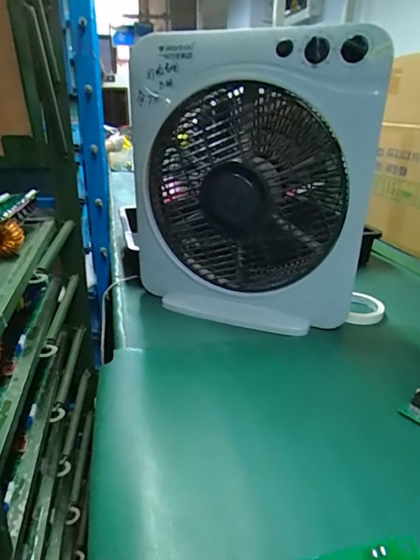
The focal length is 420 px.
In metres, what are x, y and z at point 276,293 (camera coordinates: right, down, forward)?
(0.108, 0.023, 0.686)

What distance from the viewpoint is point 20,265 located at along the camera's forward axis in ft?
1.904

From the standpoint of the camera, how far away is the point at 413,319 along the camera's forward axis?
0.756 meters

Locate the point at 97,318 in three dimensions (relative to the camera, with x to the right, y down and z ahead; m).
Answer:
(-0.290, 0.099, 1.064)

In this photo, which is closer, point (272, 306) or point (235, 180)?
point (235, 180)

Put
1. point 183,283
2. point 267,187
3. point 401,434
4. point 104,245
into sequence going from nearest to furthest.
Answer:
1. point 401,434
2. point 267,187
3. point 183,283
4. point 104,245

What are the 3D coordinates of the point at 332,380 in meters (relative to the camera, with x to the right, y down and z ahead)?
(0.166, 0.138, 0.570)

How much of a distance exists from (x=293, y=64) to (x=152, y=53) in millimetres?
201

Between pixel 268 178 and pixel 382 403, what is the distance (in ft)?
1.100

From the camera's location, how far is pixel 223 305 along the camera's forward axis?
727 millimetres

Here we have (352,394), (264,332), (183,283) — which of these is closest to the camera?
(352,394)

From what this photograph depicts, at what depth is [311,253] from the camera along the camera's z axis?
0.640 metres

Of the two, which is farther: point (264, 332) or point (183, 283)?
point (183, 283)

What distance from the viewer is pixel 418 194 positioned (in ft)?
3.308

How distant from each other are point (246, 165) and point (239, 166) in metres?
0.011

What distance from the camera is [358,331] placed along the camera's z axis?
67.8cm

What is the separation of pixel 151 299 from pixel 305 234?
0.981 feet

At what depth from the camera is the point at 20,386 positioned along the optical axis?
0.524m

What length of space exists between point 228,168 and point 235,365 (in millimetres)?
289

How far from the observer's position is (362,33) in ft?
1.705

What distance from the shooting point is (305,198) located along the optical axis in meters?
0.611

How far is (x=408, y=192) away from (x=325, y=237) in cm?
52.9

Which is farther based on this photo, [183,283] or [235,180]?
[183,283]
